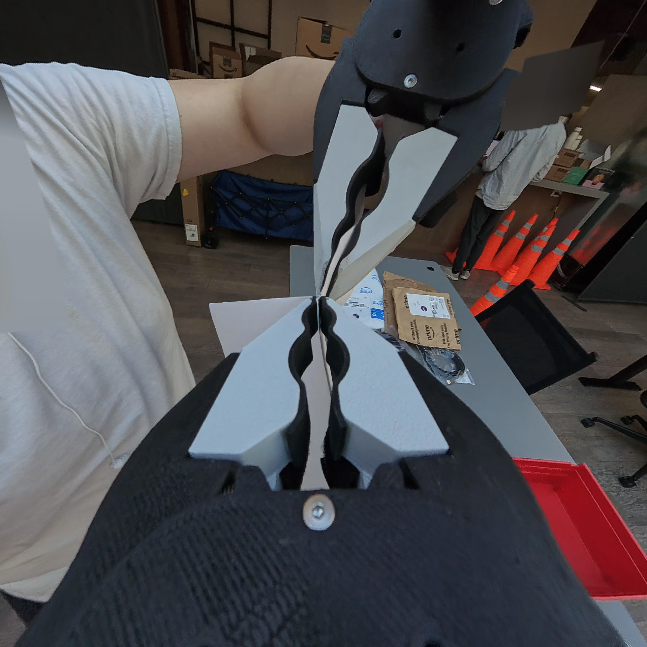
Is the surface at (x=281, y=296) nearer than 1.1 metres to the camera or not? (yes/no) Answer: No
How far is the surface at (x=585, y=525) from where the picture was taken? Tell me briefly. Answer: Around 0.58 metres.
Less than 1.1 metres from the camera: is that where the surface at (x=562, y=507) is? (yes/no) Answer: Yes
